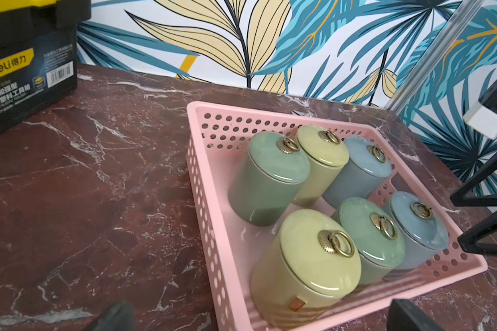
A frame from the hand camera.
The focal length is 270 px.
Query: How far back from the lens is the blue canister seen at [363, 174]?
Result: The range from the camera to the blue canister seen at [363, 174] is 37.6cm.
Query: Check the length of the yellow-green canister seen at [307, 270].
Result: Judging from the image, the yellow-green canister seen at [307, 270] is about 11.2cm long.
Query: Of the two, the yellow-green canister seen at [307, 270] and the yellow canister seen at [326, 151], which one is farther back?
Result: Of the pair the yellow-green canister seen at [307, 270] and the yellow canister seen at [326, 151], the one farther out is the yellow canister.
